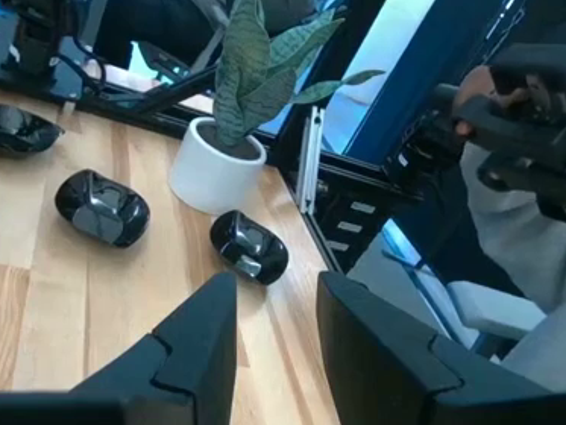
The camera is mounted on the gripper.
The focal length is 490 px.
From where the picture was taken, the surface at column 349, row 5 is about 60 cm away.
Comparing the surface at column 184, row 111 with the surface at column 395, row 116, the object at greater depth is the surface at column 395, row 116.
The surface at column 407, row 28 appears at a camera distance of 326 cm.
